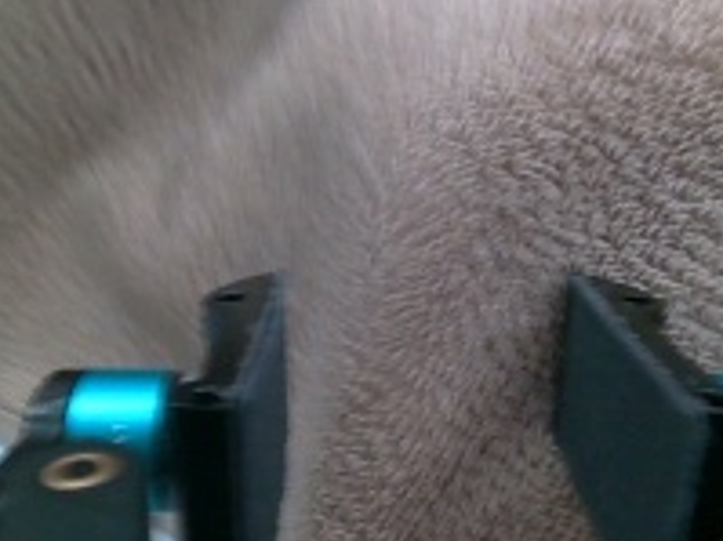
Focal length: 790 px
### Depth to the cloth located at (x=673, y=139), please. (Unit: mm) No need to be exact. Number only.
118

### How far is the spot at pixel (x=648, y=237) from me, looking through this camera? (Unit: mm) No need to be exact. Number only.
117

### If you measured straight from the spot at pixel (x=655, y=263) to the cloth located at (x=673, y=139) with a ruler, what would you get? (Unit: mm) No need to be exact. Number only.
19

